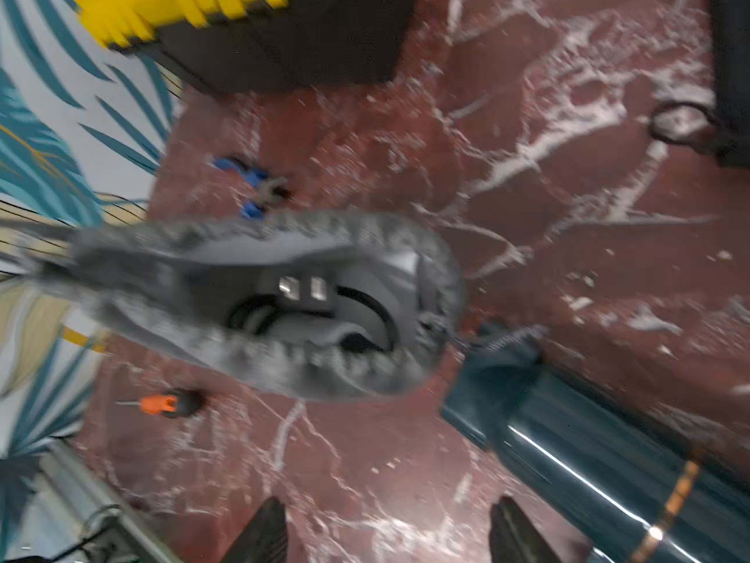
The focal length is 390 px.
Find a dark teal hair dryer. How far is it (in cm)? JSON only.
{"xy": [701, 535], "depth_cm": 15.6}
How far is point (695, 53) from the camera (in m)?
0.250
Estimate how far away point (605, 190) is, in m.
0.262
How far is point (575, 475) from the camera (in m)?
0.187
